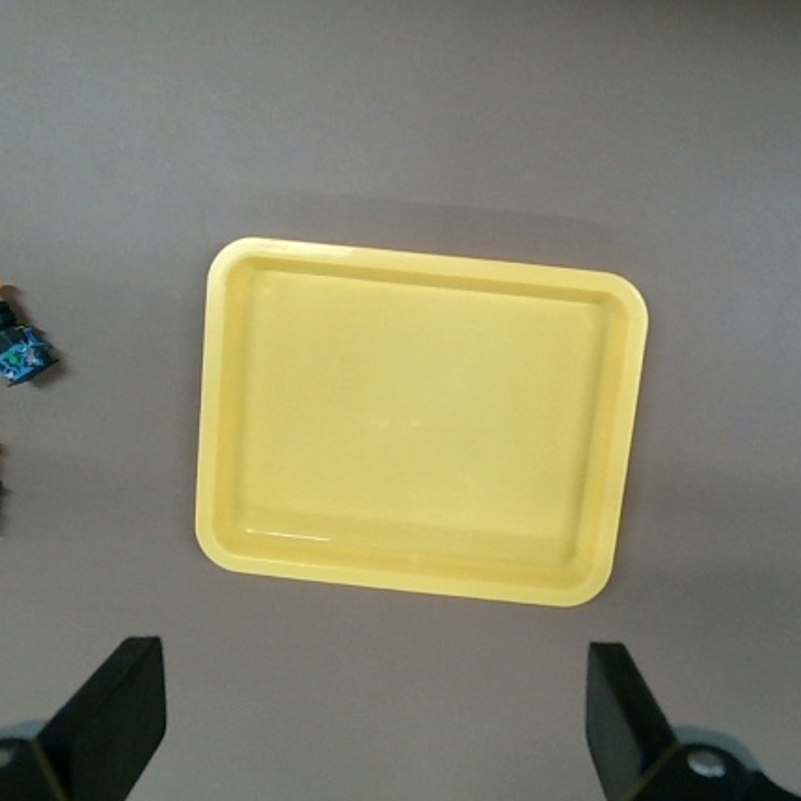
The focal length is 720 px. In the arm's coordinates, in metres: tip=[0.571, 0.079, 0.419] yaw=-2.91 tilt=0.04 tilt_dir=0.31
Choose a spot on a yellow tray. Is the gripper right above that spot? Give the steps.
Yellow tray: at (416, 423)
Going straight down, the gripper lands at: (434, 409)
Gap right in the picture ≈ -0.015 m
Gap up in the picture ≈ -0.011 m
Picture right, in the arm's axes = (cos(yaw), sin(yaw)) = (cos(-2.91), sin(-2.91)) = (-0.973, -0.230)
Picture up, in the arm's axes = (-sin(yaw), cos(yaw)) = (0.230, -0.973)
Move = gap right × picture right + gap up × picture up = -0.015 × (-0.973, -0.230) + (-0.011) × (0.230, -0.973) = (0.012, 0.014) m
Target = tip + move = (0.571, 0.079) + (0.012, 0.014) = (0.583, 0.093) m
Length of the move = √(0.012² + 0.014²) = 0.018 m
Lined up (within 0.02 m)? 0.018 < 0.02, so yes
